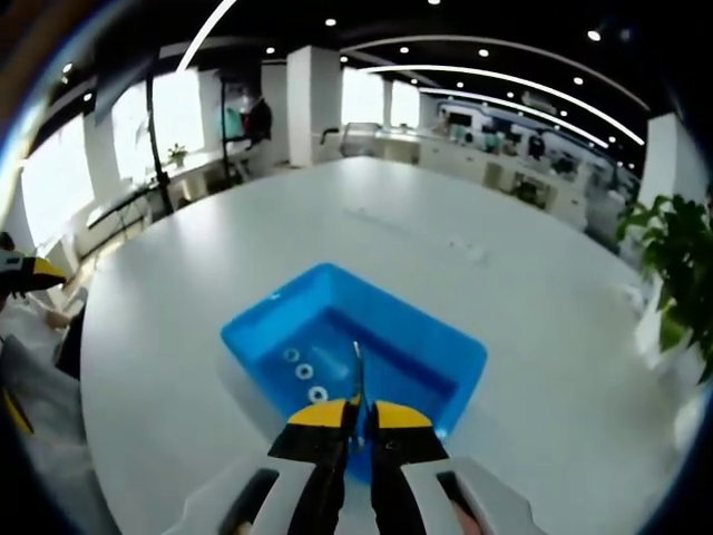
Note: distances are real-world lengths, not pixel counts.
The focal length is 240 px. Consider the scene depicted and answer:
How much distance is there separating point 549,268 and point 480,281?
0.196 m

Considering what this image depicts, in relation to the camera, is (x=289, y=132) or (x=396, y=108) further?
(x=396, y=108)

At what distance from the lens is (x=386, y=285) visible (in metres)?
0.286

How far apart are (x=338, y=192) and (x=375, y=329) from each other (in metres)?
0.446

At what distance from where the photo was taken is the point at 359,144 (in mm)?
2146

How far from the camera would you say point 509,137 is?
323.3cm

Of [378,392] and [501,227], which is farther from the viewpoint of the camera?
[501,227]

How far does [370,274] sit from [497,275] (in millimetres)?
194

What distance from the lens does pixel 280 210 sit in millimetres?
473

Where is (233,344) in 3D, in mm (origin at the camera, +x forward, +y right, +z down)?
(148, -90, 44)

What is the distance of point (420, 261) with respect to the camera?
329 mm

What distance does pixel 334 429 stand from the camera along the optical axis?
72 millimetres

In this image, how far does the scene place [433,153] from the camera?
2092 mm

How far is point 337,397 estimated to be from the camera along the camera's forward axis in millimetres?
175

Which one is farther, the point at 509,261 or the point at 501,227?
the point at 501,227

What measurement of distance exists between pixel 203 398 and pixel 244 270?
0.626ft

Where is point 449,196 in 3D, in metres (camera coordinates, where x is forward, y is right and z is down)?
(0.583, 0.248, -0.240)

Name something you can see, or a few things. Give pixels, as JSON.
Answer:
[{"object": "tweezers", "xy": [359, 372]}, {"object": "blue container", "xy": [357, 346]}]
